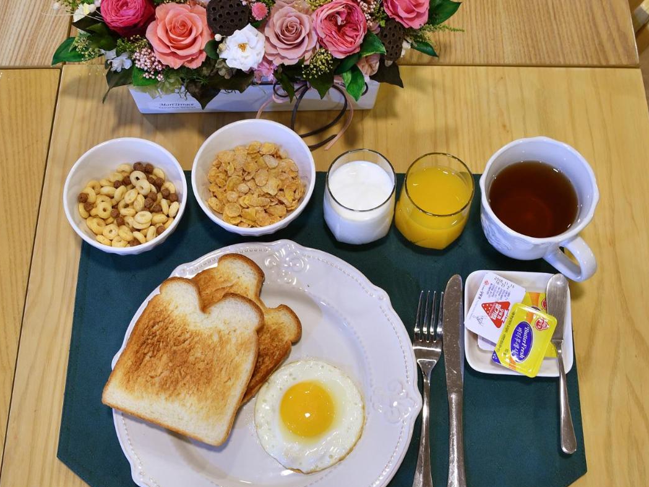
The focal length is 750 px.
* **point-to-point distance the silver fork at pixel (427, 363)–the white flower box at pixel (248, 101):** 29 cm
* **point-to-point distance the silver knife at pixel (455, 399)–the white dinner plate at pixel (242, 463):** 19 cm
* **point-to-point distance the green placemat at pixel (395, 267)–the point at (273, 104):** 20 cm
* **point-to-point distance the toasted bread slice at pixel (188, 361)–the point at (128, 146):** 20 cm
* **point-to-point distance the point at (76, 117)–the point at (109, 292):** 18 cm
